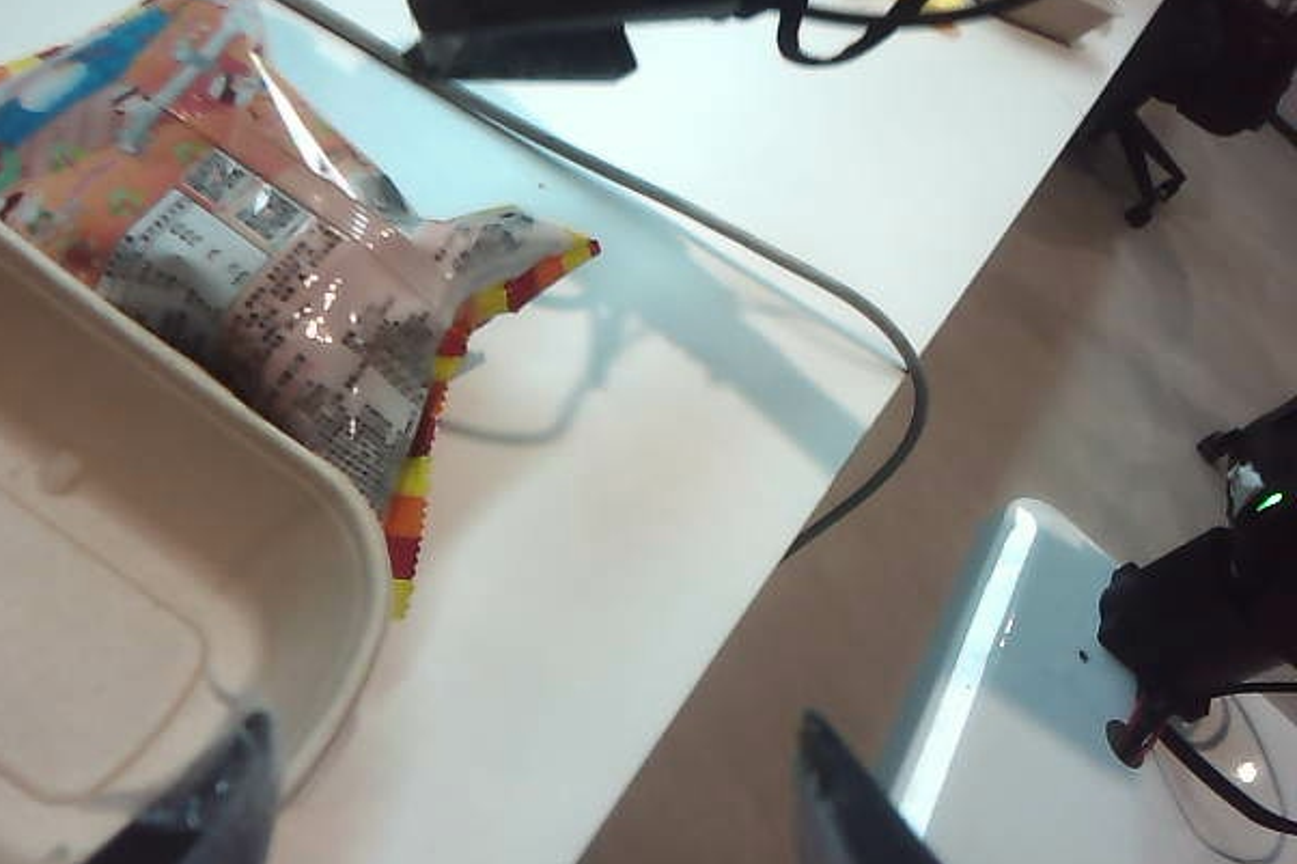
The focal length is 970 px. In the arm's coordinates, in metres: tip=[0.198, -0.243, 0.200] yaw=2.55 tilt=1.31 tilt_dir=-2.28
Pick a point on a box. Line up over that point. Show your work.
Box: at (115, 591)
Spot straight below the gripper: below the image
Error right in the image ~ -0.057 m
Error up in the image ~ 0.090 m
Image right, in the arm's axes = (cos(yaw), sin(yaw)) = (cos(2.55), sin(2.55)) = (-0.830, 0.558)
Image up, in the arm's axes = (-sin(yaw), cos(yaw)) = (-0.558, -0.830)
Move = error right * image right + error up * image up = -0.057 * (-0.830, 0.558) + 0.090 * (-0.558, -0.830) = (-0.003, -0.107) m
Target = tip + move = (0.198, -0.243) + (-0.003, -0.107) = (0.195, -0.350) m
Length of the move = sqrt((-0.003)**2 + (-0.107)**2) = 0.107 m
Already lined up (within 0.02 m)? 0.107 >= 0.02, so no
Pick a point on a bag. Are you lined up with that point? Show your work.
Bag: at (244, 248)
Spot straight below the gripper: below the image
Error right in the image ~ -0.054 m
Error up in the image ~ 0.148 m
Image right, in the arm's axes = (cos(yaw), sin(yaw)) = (cos(2.55), sin(2.55)) = (-0.830, 0.558)
Image up, in the arm's axes = (-sin(yaw), cos(yaw)) = (-0.558, -0.830)
Move = error right * image right + error up * image up = -0.054 * (-0.830, 0.558) + 0.148 * (-0.558, -0.830) = (-0.038, -0.153) m
Target = tip + move = (0.198, -0.243) + (-0.038, -0.153) = (0.160, -0.396) m
Length of the move = sqrt((-0.038)**2 + (-0.153)**2) = 0.158 m
Lined up (within 0.02 m)? 0.158 >= 0.02, so no
